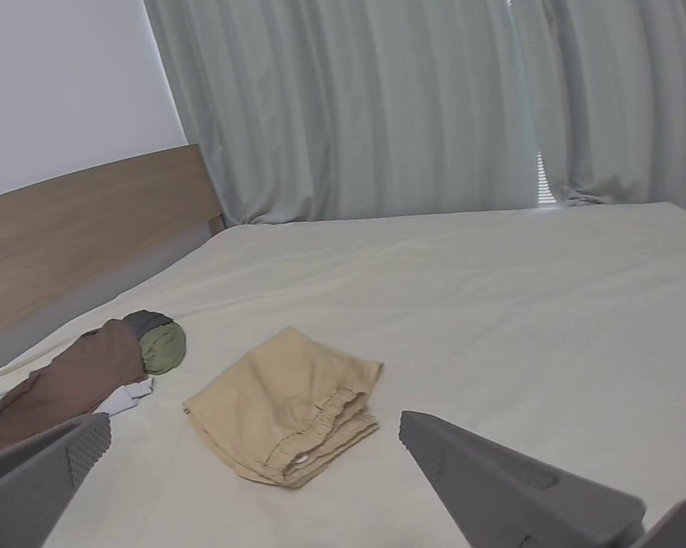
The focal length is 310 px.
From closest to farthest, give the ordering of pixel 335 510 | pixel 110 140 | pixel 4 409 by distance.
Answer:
pixel 335 510, pixel 4 409, pixel 110 140

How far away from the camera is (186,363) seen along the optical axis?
22.51 inches

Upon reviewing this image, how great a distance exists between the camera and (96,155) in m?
0.93

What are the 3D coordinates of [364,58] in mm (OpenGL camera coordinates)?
(122, 797, -1050)

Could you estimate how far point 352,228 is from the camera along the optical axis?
1.22 meters

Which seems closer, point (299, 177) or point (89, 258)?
point (89, 258)

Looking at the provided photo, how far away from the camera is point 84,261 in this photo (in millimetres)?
848

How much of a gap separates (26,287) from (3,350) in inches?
8.60

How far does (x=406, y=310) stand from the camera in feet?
2.14

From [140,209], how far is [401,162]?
1070 millimetres

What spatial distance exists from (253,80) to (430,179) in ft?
2.77

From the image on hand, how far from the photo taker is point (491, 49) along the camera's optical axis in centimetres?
91.1

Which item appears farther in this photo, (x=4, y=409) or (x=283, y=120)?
(x=283, y=120)

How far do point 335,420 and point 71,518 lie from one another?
39.0 centimetres

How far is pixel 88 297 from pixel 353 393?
101.5cm

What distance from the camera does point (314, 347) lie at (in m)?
0.53

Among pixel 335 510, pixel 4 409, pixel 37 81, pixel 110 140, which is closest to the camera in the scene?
pixel 335 510

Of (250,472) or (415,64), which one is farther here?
(415,64)

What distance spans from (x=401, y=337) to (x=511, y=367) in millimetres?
191

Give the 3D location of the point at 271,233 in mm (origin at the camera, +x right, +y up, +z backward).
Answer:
(-308, 178, -1336)

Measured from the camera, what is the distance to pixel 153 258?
1.15m

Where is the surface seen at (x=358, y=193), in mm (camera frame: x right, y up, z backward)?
(73, 337, -1326)

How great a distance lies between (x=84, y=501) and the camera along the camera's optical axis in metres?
0.28
